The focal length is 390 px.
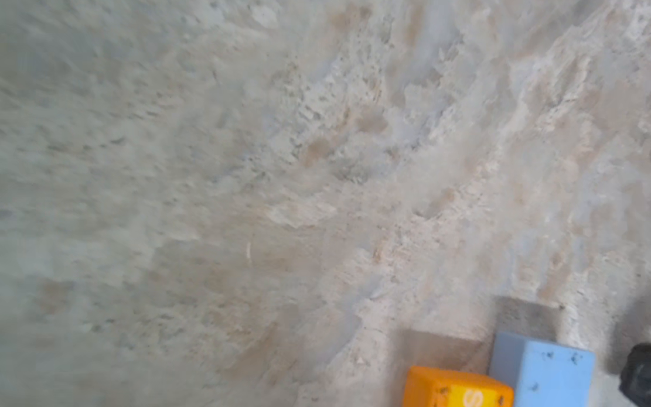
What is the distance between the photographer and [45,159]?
0.302 ft

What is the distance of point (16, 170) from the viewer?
9.0 cm

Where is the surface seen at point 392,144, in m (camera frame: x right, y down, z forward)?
(0.019, -0.015, 0.114)

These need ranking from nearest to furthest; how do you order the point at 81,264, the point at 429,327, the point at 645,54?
the point at 81,264 < the point at 429,327 < the point at 645,54

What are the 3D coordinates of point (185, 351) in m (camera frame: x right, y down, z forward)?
(-0.033, 0.033, 0.094)

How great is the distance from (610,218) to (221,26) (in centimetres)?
13.9

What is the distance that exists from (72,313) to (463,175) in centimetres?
10.5

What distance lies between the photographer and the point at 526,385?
10.1 cm

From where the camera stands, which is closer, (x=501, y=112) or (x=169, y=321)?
(x=169, y=321)

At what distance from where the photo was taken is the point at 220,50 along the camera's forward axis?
104mm

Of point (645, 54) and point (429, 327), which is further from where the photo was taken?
point (645, 54)

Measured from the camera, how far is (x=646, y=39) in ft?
0.48

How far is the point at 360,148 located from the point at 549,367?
0.08 metres

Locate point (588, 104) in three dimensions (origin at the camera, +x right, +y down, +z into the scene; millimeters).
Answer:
(93, -32, 136)

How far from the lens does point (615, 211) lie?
136mm

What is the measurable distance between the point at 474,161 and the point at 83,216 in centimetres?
10.3

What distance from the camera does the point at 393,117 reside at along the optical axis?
0.376 ft

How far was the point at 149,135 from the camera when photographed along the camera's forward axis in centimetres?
9.8

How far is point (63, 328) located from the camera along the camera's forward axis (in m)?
0.09

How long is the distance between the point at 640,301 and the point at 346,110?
0.13 meters

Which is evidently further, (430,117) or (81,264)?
(430,117)

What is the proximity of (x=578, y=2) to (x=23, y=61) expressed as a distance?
15.8cm

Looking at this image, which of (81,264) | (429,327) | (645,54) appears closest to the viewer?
(81,264)
